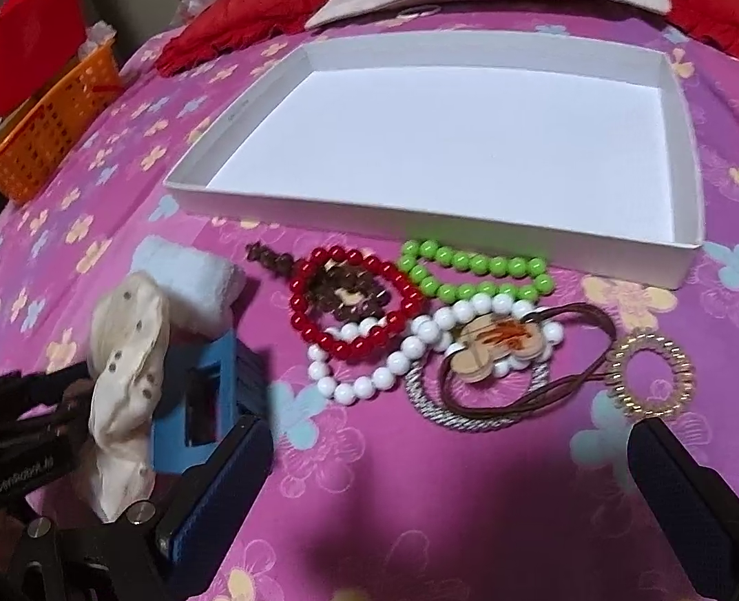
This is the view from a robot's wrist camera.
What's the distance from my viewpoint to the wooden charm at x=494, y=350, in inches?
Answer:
6
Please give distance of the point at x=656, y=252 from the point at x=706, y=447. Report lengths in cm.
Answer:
9
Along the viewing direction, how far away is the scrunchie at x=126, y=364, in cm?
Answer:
16
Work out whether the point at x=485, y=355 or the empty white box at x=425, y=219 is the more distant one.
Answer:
empty white box at x=425, y=219
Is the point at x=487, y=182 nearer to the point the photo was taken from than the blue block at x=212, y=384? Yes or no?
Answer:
No
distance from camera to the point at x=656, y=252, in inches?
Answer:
6
